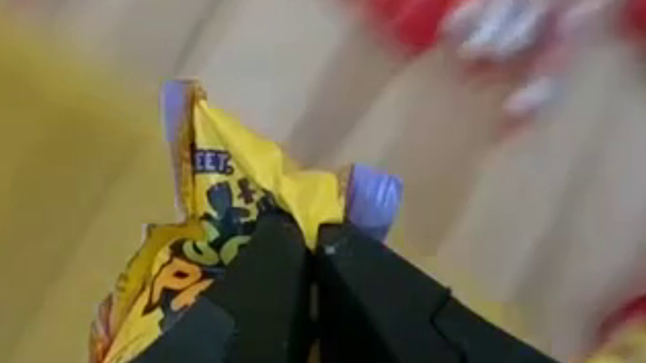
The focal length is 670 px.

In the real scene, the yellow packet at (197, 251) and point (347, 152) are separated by nineteen centimetres, point to point.
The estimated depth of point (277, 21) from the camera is twenty-eight centimetres.
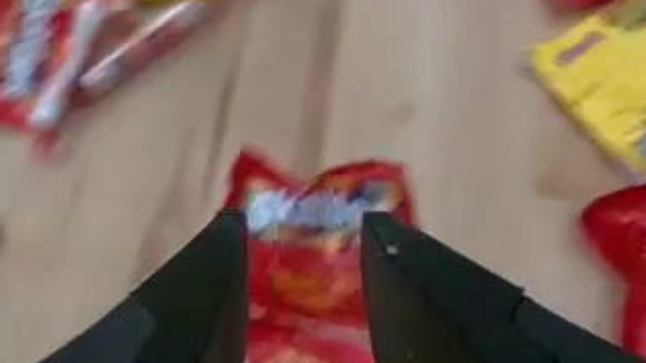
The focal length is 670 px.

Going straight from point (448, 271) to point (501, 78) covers twenty-four centimetres.
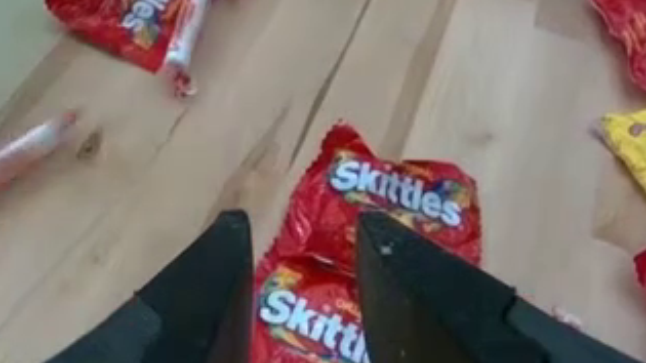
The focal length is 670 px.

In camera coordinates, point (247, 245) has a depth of nine centimetres.
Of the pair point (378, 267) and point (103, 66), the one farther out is point (103, 66).
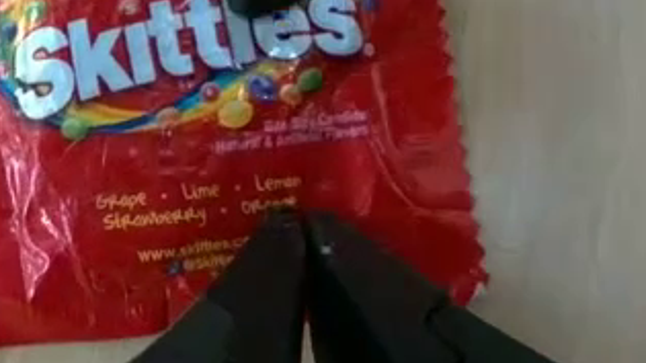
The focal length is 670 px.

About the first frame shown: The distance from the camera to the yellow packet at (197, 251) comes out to ten centimetres.
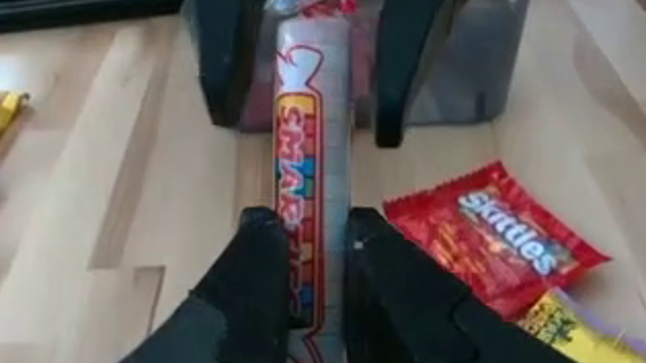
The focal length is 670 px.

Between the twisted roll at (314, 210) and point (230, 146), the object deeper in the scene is point (230, 146).
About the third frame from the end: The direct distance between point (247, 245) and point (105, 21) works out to twenty-six centimetres.
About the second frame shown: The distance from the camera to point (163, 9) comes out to thirty-one centimetres.
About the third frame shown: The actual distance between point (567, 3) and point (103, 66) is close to twenty-six centimetres.
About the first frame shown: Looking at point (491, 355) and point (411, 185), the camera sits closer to point (491, 355).
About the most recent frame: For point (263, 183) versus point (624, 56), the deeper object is point (624, 56).
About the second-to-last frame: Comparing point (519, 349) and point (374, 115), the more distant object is point (374, 115).
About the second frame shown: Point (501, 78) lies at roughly thirty centimetres from the camera.
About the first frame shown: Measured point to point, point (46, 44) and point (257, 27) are nine centimetres apart.
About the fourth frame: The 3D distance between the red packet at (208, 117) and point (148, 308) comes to three centimetres.
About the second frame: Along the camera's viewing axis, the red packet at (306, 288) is twenty-five centimetres out.
